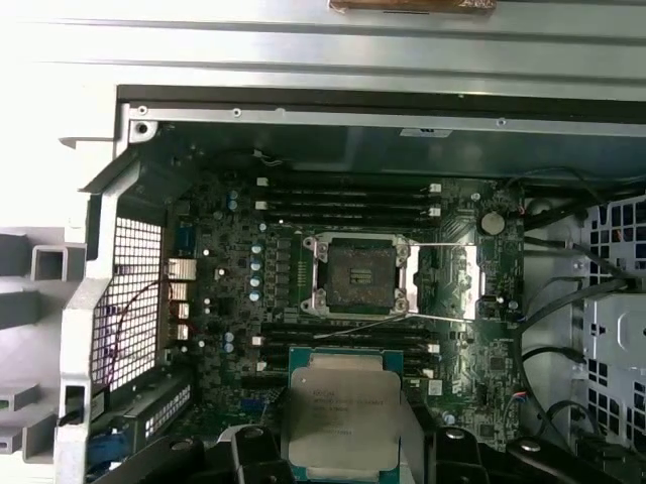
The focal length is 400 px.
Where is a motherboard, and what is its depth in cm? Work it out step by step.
Position in the image: (389, 262)
Opposite edges: (169, 301), (520, 312)
Size in the image = √((520 - 169)² + (312 - 301)²) = 351 px
Physical size ≈ 30.1 cm
Distance = focal length · physical size / size in the image = 400 · 30.1 / 351 = 34.3 cm
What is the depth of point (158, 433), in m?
0.28
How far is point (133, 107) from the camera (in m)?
0.21
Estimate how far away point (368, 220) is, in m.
0.35
